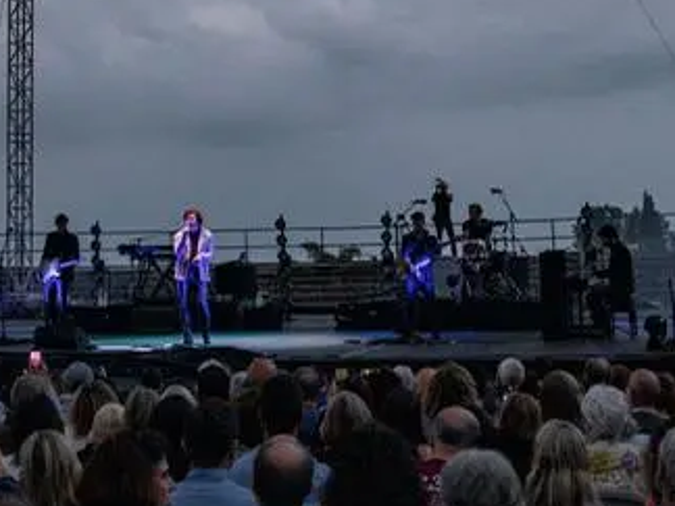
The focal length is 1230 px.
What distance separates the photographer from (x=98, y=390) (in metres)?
6.21

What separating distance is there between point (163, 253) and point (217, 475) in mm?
13950

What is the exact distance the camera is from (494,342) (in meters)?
14.6

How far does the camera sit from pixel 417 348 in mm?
13033

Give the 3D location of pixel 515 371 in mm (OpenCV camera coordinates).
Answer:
(1051, 712, 7650)

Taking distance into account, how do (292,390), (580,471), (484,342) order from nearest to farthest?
(580,471), (292,390), (484,342)

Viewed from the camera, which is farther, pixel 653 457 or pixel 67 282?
pixel 67 282

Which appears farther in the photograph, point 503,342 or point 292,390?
point 503,342

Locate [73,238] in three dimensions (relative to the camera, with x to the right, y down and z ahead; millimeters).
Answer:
(-3128, -168, 14330)

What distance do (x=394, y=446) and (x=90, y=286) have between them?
18703 millimetres

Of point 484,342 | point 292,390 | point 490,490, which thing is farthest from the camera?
point 484,342

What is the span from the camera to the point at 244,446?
5.68 m

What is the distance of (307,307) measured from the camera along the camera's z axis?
21665mm

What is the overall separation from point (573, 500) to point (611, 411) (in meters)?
1.47

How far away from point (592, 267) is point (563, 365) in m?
5.16

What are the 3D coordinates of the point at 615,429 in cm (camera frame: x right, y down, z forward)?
(117, 76, 551)

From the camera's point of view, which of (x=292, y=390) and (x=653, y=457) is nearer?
(x=653, y=457)

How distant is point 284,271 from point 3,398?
1084 cm

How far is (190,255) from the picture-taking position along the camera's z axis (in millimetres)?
13887

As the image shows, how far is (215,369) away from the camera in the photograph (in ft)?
23.1

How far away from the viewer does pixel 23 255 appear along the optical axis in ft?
65.7

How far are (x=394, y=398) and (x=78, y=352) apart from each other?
699 centimetres

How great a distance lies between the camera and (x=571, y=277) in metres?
14.9
